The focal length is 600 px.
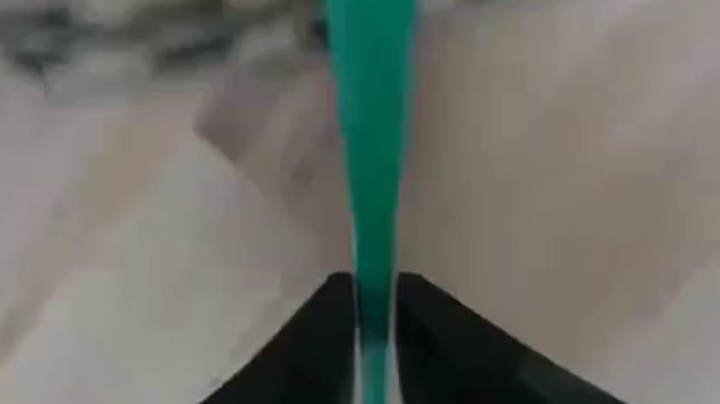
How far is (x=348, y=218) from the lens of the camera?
111 millimetres

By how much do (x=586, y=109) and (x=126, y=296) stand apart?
0.302 feet

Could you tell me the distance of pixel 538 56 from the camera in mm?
105

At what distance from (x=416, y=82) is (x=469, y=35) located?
12 millimetres

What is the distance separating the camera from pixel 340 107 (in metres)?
0.10

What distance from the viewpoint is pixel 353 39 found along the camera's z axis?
95 millimetres

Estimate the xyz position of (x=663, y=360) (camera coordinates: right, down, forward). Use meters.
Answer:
(0.059, 0.031, 0.121)

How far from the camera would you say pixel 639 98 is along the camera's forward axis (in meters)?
0.11

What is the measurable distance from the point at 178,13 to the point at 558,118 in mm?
68

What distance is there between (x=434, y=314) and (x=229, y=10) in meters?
0.06

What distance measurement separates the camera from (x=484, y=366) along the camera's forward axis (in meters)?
0.07

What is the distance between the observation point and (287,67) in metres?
0.10

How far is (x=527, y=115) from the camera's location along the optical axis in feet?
0.35

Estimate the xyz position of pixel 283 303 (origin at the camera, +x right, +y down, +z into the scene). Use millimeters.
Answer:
(-15, 20, 115)
